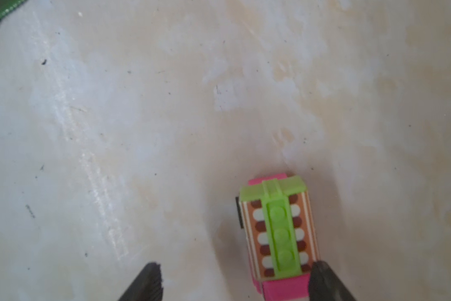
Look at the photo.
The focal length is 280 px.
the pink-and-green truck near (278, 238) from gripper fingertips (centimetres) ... 2
